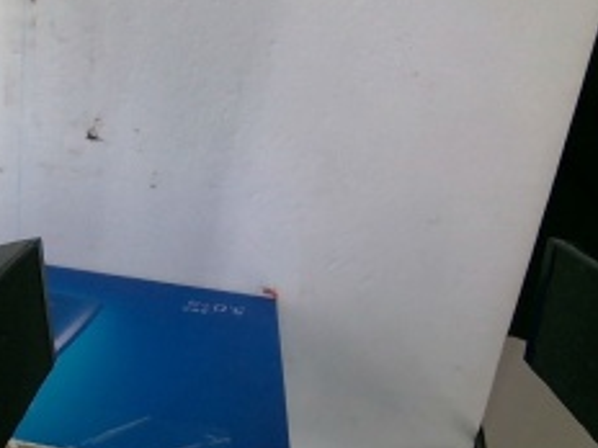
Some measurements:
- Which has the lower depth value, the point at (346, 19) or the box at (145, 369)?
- the box at (145, 369)
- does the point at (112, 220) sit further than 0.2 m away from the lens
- yes
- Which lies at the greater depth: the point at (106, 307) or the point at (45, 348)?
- the point at (106, 307)
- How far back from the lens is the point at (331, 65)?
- 0.306 m
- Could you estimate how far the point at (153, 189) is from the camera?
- 0.313 m
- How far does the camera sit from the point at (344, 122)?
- 0.314 m
